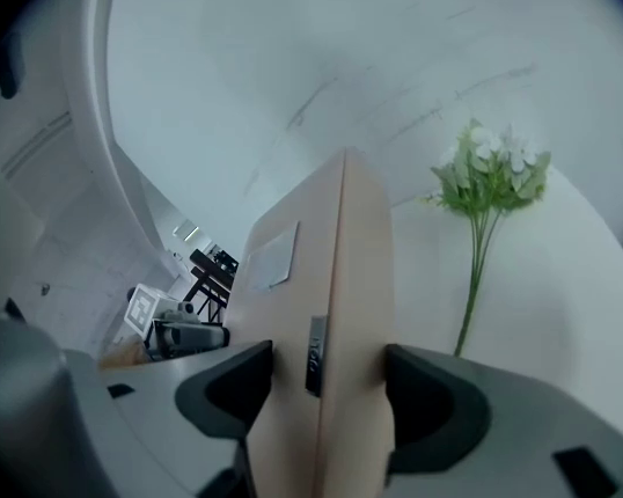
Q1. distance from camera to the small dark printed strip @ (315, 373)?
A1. The camera is 6.7 centimetres from the small dark printed strip @ (315, 373).

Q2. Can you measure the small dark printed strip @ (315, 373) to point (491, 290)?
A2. The distance is about 20.4 centimetres.

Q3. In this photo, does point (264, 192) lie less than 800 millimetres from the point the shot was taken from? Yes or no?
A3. Yes.

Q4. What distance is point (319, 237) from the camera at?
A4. Point (319, 237) sits about 10.2 centimetres away.

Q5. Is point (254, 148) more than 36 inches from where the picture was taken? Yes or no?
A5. No.

